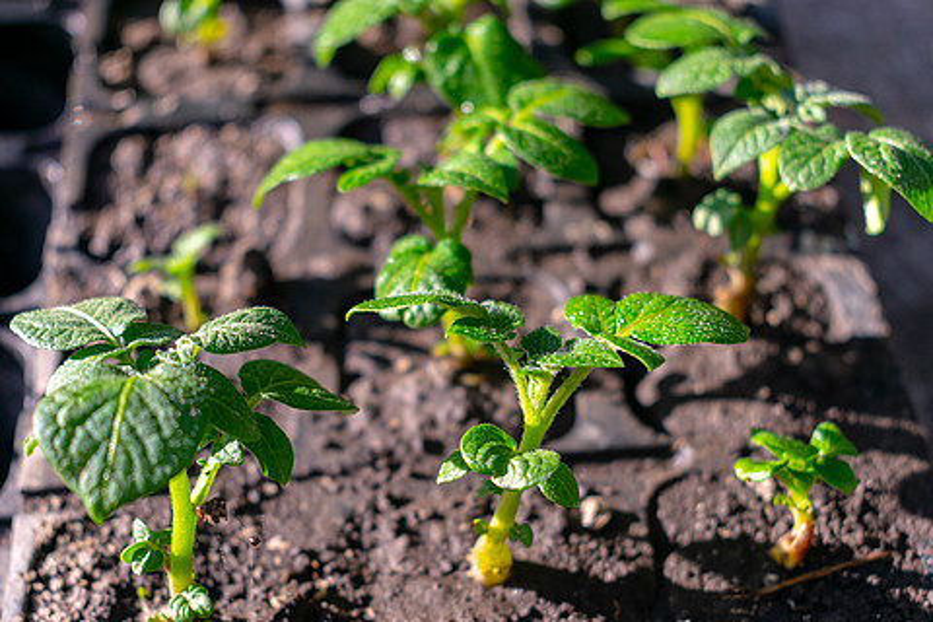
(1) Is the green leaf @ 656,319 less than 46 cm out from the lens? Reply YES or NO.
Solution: YES
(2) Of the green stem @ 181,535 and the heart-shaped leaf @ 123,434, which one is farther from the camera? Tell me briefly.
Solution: Looks like the green stem.
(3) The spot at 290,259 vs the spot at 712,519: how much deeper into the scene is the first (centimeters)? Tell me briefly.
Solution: About 6.5 cm.
